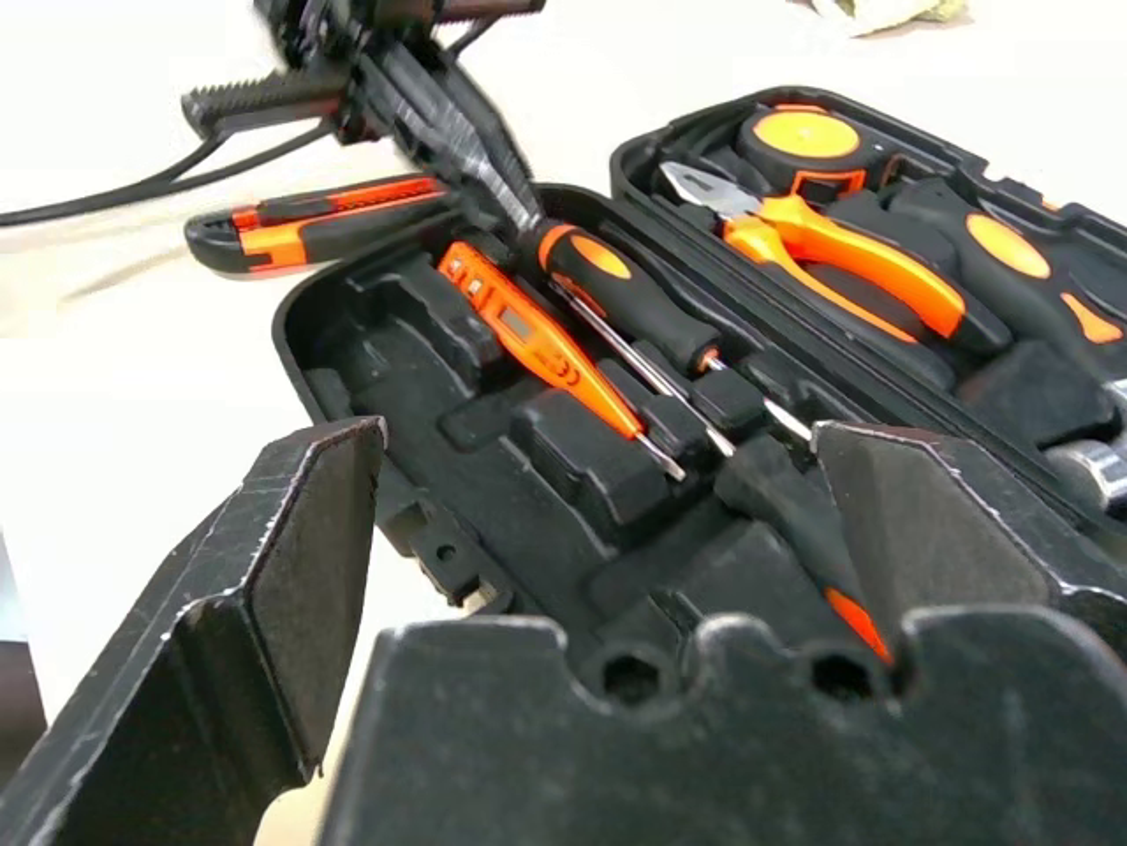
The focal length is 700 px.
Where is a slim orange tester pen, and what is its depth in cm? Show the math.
Pixel: (537, 342)
Opposite edges: (547, 382), (579, 349)
Apparent size = sqrt((579 - 547)^2 + (382 - 349)^2) = 46 px
True size ≈ 1.5 cm
Distance from the camera = focal length * true size / apparent size = 700 * 1.5 / 46 = 22.8 cm
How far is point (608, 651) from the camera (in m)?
0.050
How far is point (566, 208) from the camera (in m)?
0.279
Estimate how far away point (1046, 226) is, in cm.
26.8
